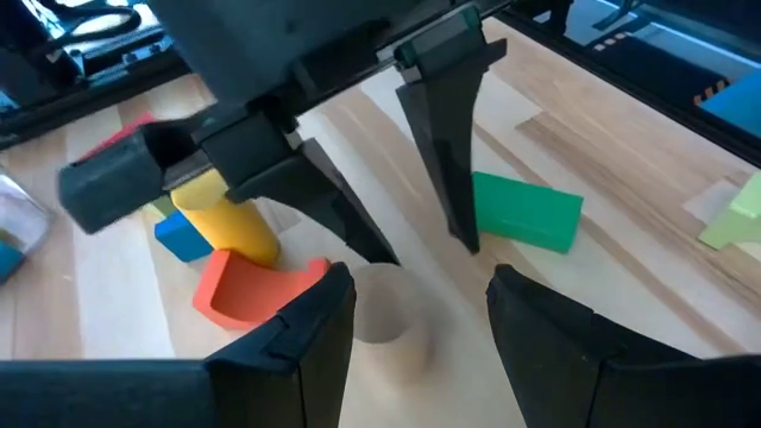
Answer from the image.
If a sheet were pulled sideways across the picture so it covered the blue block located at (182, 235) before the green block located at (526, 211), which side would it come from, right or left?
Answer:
left
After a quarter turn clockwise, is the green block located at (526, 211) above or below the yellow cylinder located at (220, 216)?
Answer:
below
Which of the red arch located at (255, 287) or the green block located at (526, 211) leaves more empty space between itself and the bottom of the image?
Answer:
the green block
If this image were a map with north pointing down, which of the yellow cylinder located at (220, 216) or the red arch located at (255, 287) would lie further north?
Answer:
the red arch
